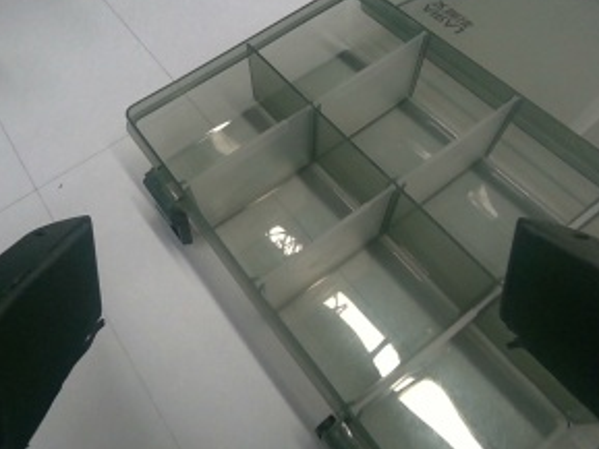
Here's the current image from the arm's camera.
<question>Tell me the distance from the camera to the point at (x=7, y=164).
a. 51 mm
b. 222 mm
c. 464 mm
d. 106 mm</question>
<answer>b</answer>
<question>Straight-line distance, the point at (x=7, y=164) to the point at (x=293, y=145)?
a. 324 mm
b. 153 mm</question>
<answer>b</answer>
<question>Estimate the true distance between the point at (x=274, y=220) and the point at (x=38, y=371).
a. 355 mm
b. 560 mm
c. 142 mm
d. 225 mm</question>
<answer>c</answer>
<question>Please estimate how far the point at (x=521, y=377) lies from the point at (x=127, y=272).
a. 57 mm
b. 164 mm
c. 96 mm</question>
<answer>b</answer>
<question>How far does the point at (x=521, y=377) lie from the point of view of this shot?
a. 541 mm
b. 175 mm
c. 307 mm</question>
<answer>b</answer>
